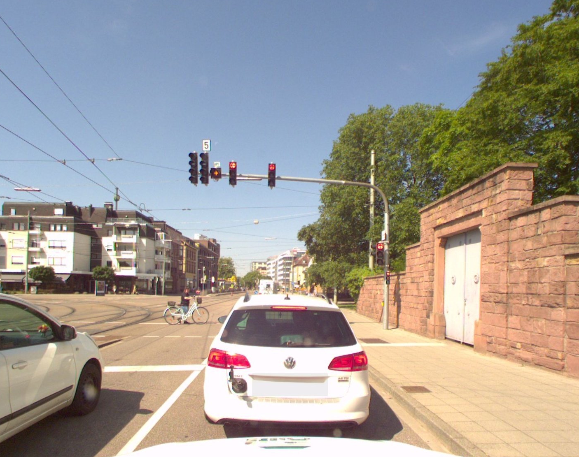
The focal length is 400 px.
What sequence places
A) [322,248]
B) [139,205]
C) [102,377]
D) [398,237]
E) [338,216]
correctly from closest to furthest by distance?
1. [102,377]
2. [139,205]
3. [398,237]
4. [338,216]
5. [322,248]

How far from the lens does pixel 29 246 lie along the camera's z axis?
63.7 m

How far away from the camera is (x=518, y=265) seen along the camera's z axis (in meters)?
7.74

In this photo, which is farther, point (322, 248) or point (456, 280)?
point (322, 248)

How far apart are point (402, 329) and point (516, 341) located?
21.9 ft

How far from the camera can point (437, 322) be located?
11306mm

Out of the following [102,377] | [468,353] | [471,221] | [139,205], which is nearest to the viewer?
[102,377]

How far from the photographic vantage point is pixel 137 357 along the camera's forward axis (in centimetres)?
826

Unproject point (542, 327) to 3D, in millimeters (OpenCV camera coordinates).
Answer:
(4332, 1707, 6884)

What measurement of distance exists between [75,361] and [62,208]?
73256 millimetres

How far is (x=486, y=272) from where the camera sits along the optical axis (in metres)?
8.80

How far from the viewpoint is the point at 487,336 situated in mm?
8513

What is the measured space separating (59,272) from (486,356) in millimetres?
66994

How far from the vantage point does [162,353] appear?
28.2 feet

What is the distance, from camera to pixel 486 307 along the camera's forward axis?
865cm

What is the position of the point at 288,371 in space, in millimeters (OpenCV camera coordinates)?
(-14, 1295, 3513)

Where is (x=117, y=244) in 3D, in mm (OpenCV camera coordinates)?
(-30730, 3007, 70003)

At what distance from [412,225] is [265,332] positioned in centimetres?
1763

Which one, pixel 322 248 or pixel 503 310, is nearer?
pixel 503 310

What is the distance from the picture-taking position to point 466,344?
33.3 ft

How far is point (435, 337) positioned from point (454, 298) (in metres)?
1.31

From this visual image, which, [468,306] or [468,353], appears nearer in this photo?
[468,353]

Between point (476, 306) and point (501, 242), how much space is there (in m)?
2.13
